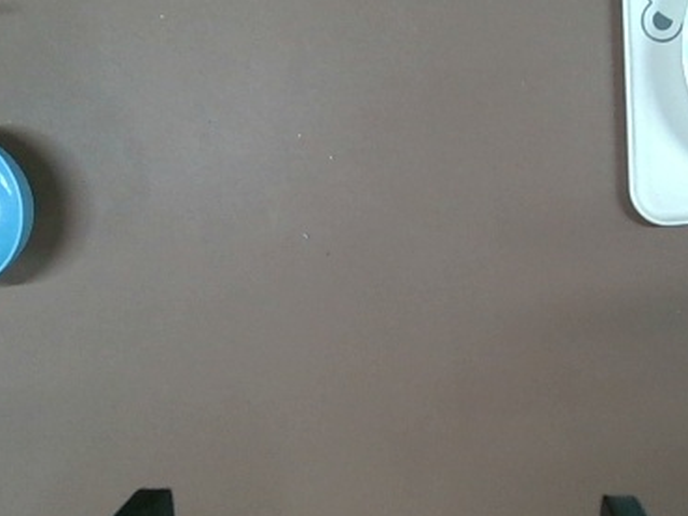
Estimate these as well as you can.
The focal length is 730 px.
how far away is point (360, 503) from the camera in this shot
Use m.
0.659 meters
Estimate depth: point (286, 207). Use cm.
63.3 centimeters
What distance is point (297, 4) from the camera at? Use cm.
61.0 centimeters
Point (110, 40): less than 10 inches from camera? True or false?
false
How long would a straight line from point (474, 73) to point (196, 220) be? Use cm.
26.9 centimeters
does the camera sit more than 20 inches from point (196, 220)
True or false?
true
